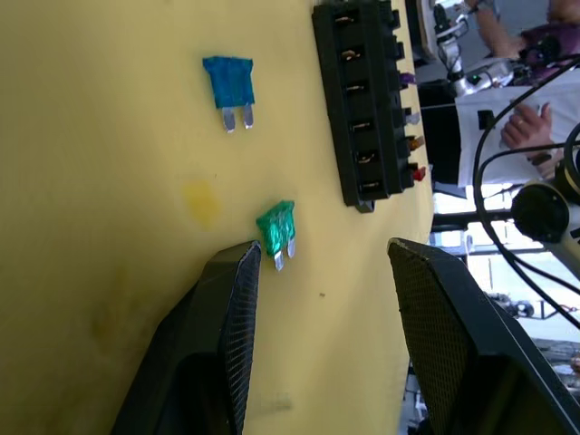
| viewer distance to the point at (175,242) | 8.2 cm |
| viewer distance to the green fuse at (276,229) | 11.2 cm |
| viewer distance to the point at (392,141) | 17.5 cm |
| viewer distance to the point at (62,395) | 6.0 cm |
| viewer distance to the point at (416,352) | 7.8 cm |
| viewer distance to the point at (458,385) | 6.1 cm |
